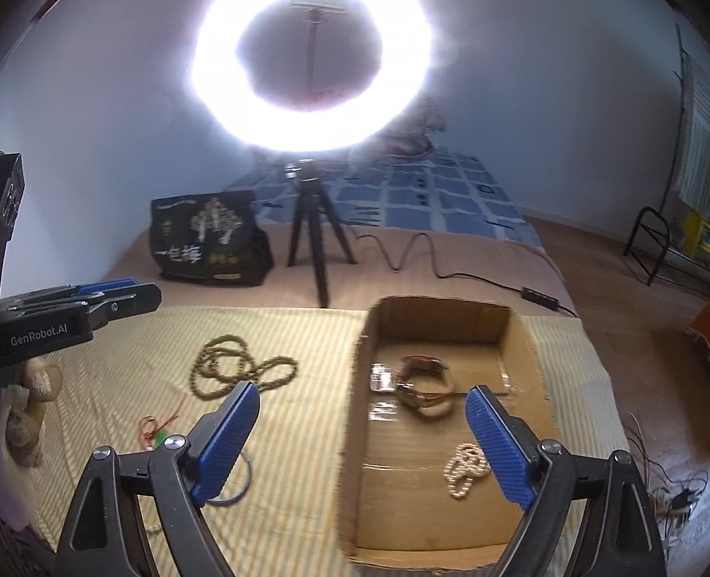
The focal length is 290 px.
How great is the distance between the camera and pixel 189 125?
0.702 m

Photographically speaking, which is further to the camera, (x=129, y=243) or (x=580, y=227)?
(x=580, y=227)

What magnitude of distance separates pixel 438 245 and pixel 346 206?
0.973 ft

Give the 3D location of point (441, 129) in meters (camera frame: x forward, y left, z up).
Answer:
(0.956, -0.328, 0.620)

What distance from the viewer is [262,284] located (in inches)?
17.93

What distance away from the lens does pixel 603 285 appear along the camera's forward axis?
975 millimetres

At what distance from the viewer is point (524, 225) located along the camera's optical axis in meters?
0.658

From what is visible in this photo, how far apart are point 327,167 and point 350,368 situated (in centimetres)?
92.5

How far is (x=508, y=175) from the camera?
141.0 centimetres

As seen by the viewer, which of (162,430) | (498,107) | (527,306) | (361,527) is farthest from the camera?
(498,107)

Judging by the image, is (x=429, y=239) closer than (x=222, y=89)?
No

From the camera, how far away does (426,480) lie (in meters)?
0.209

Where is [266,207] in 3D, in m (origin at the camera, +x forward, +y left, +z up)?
(0.739, 0.240, 0.221)

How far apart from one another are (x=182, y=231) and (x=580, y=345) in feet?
2.160

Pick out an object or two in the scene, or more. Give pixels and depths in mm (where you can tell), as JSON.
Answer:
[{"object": "long brown bead necklace", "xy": [236, 368]}, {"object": "open cardboard box", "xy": [521, 340], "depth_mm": 271}, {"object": "lit ring light", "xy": [311, 68]}, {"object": "small white bead string", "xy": [465, 471]}, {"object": "black tripod", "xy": [315, 232], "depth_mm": 388}, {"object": "green charm", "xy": [159, 435]}]

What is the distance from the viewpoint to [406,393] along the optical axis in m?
0.265

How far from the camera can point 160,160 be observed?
2.062 feet

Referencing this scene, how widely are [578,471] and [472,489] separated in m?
0.198
